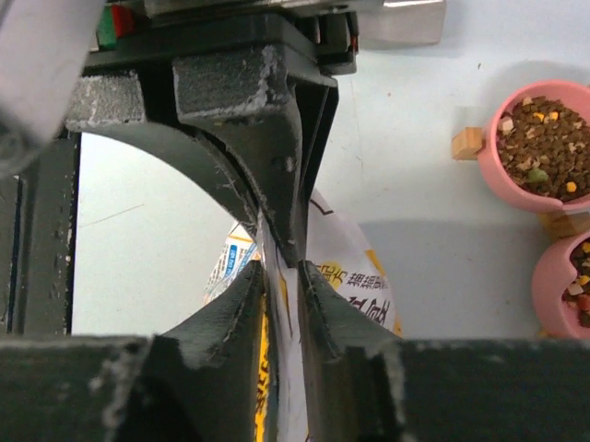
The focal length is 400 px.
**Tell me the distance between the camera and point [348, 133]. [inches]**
17.1

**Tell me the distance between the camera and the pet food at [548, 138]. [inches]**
15.5

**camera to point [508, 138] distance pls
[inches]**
15.9

